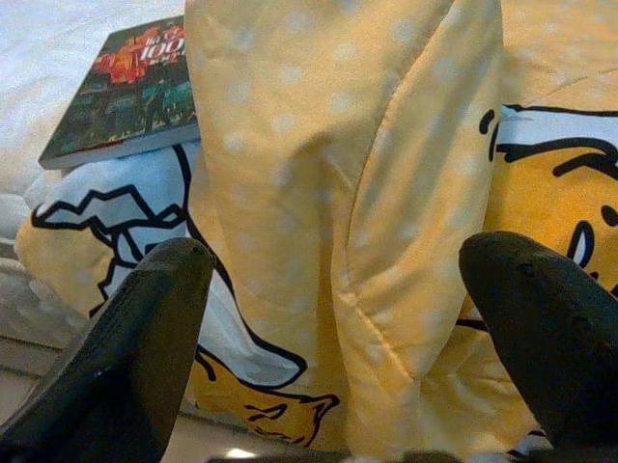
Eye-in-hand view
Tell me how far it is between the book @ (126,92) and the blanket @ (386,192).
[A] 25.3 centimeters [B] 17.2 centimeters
A

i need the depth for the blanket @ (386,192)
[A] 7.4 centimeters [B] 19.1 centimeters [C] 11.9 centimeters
B

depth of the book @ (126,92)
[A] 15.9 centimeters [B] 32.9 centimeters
B

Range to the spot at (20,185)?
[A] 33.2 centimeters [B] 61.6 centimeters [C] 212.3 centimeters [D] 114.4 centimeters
A

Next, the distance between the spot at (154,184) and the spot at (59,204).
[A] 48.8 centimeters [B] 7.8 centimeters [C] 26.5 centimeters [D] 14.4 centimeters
B

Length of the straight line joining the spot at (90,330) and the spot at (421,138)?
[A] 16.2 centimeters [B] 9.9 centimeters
A

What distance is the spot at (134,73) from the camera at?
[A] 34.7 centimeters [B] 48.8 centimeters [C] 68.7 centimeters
A

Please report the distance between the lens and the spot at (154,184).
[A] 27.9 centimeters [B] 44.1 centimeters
A

